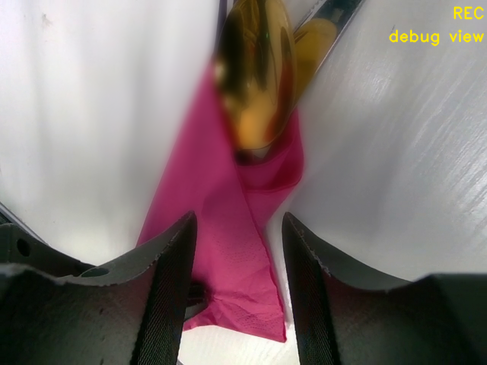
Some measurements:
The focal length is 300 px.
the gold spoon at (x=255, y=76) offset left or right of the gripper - 0.7 centimetres to the right.
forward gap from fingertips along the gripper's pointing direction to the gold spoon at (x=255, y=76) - 1.6 centimetres.
